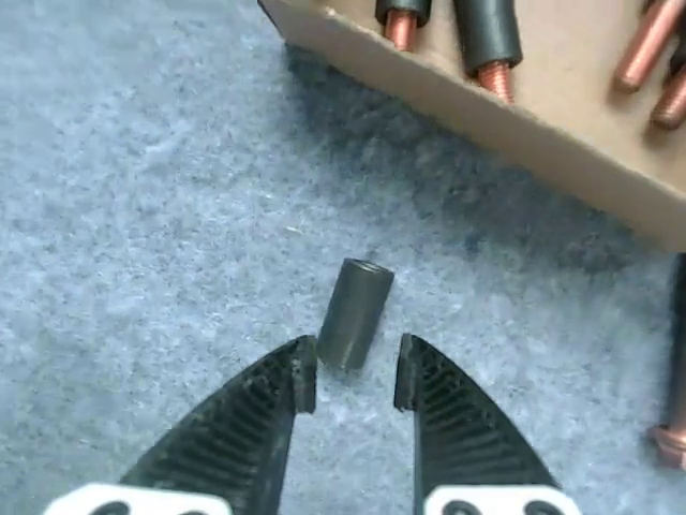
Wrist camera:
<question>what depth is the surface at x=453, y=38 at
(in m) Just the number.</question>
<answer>0.162</answer>
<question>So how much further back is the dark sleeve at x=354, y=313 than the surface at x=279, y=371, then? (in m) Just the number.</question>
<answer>0.048</answer>
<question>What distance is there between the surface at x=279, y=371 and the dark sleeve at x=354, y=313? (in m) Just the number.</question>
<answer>0.051</answer>
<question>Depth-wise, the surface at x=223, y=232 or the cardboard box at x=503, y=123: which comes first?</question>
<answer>cardboard box at x=503, y=123</answer>
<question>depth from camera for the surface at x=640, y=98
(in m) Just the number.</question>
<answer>0.154</answer>
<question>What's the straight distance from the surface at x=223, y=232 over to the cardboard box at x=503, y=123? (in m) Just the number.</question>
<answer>0.104</answer>
